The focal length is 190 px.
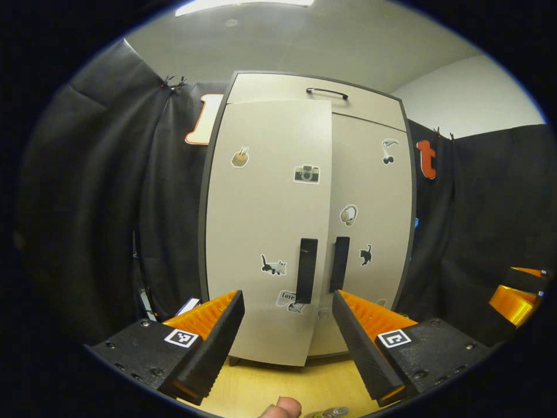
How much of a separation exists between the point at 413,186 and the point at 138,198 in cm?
96.0

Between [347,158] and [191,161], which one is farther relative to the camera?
[191,161]

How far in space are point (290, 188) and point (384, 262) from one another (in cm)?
29.2

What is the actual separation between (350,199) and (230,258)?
0.924ft

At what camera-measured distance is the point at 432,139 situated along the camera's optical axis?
29.14 inches

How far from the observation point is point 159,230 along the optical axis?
685 mm

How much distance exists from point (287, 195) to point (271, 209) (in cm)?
4.1

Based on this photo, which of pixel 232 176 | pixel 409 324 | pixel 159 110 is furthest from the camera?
pixel 159 110

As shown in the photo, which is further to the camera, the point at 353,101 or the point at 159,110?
the point at 159,110

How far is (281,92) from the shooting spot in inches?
15.67

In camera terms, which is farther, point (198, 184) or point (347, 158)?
point (198, 184)

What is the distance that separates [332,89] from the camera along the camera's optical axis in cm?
39.5

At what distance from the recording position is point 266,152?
33.9 cm

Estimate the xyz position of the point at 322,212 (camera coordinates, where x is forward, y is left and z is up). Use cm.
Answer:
(31.1, -7.5, -0.7)

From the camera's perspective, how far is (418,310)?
29.36 inches

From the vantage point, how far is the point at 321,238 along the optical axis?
310 mm

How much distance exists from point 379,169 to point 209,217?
39.0 centimetres

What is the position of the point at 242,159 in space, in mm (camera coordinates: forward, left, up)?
(351, 71, 111)

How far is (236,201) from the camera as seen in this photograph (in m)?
0.351

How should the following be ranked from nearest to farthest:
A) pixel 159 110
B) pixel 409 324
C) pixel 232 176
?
pixel 409 324
pixel 232 176
pixel 159 110

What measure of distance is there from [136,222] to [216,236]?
55.2 centimetres

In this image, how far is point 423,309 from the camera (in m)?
0.742

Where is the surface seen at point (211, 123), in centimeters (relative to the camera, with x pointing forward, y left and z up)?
(68.3, 29.3, 41.7)
